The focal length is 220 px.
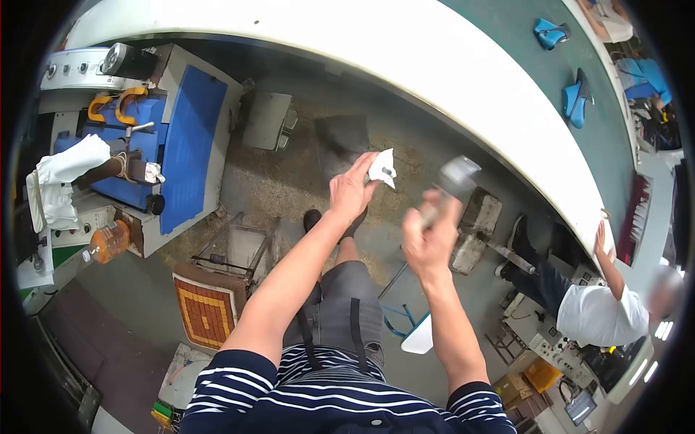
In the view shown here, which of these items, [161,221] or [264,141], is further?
[264,141]

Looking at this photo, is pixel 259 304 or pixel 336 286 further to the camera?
pixel 336 286

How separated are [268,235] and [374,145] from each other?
0.685 meters

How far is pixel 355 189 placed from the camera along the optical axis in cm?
42.2

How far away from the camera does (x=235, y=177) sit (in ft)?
3.434

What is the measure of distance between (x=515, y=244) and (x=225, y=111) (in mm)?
2025

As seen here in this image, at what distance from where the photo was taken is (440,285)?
300 mm

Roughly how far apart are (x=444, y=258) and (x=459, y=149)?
1.099 m

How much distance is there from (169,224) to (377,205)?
988 mm

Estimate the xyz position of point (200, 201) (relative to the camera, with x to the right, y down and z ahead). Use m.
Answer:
(-0.630, -0.060, 0.774)

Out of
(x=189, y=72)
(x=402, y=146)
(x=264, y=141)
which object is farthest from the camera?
(x=402, y=146)

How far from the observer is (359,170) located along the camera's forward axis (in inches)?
16.70

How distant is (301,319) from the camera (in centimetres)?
50.9

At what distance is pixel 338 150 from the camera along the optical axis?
109.4 cm

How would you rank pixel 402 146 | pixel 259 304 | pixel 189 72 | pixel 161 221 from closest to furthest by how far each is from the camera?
1. pixel 259 304
2. pixel 189 72
3. pixel 161 221
4. pixel 402 146

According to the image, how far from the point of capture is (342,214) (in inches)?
16.34

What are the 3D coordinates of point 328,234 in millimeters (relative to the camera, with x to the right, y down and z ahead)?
(-40, 32, 390)

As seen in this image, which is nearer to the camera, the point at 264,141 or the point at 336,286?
the point at 336,286

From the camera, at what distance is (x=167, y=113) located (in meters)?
0.424

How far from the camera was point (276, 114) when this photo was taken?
0.840m

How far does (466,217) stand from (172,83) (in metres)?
1.562

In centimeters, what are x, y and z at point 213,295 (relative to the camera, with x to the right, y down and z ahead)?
(-39.4, 22.9, 51.7)

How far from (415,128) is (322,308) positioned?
98.1 centimetres
